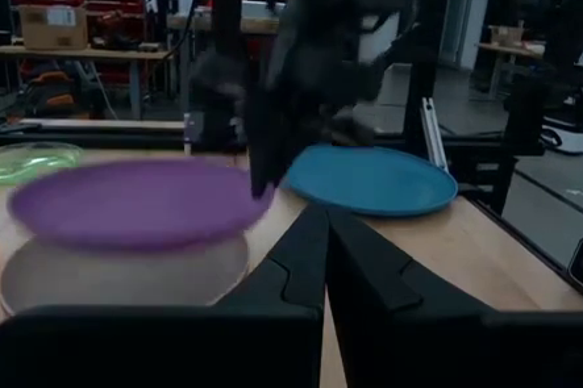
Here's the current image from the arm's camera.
- nearest to cam (the cardboard box at 54,25|the green plate at 9,165): green plate
- estimated 3D distance, the cardboard box at 54,25 to the green plate at 9,165 (meters): 2.78
- width (the cardboard box at 54,25) (meters): 0.28
